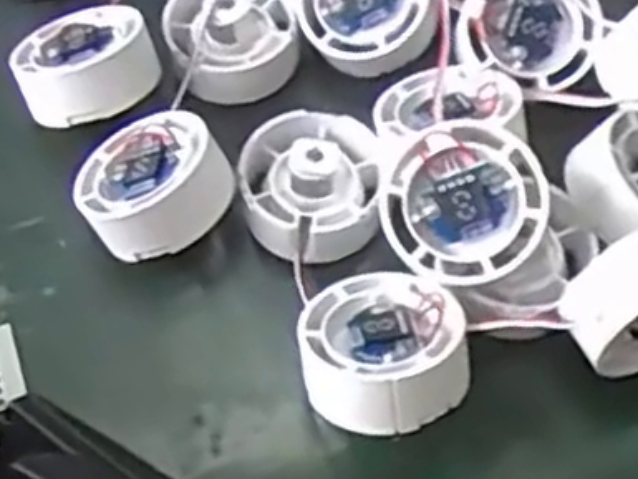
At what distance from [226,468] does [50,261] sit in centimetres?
10.6

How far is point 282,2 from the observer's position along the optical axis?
1.431 ft

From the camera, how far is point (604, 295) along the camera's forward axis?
1.132 ft

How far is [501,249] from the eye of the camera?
13.90 inches

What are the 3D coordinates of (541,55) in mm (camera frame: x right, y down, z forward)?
(87, -72, 418)

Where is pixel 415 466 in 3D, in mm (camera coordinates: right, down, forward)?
(31, 74, 359)

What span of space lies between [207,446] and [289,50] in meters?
0.162

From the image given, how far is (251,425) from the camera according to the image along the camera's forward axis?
36.8 cm

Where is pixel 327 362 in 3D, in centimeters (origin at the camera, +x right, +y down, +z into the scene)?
(0.2, 3.9, 34.3)

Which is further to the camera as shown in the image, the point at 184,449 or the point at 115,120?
the point at 115,120

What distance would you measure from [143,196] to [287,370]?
0.079 m

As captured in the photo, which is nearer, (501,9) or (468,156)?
(468,156)

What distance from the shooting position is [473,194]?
0.356 metres

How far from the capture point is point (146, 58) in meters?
0.412

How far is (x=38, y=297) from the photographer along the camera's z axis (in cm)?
39.6

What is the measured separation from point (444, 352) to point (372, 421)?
0.104ft

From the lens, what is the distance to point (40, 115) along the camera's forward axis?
412 mm

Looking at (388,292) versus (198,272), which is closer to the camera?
(388,292)

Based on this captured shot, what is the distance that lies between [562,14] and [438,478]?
0.185m

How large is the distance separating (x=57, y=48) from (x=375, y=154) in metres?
0.134

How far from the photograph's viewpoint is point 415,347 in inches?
13.66
